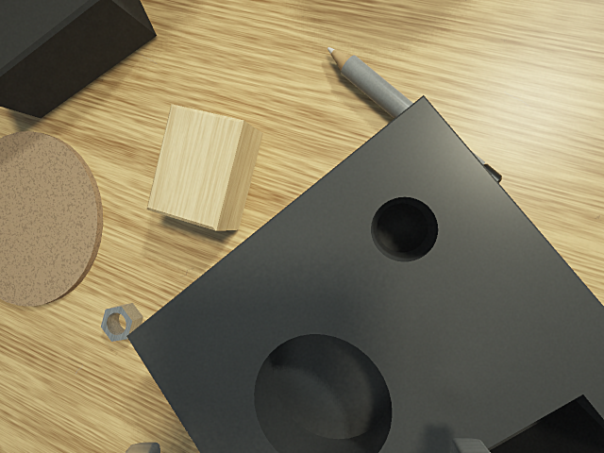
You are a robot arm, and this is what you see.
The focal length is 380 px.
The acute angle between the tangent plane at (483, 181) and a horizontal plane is 0 deg.
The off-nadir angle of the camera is 14 deg.
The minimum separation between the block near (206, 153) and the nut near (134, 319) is 5cm.
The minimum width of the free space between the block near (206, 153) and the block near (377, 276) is 2cm.
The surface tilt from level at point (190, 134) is 0 deg.
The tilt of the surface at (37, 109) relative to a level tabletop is 90 deg.
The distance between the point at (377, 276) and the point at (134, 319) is 13cm.
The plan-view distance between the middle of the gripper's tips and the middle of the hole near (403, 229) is 6cm.
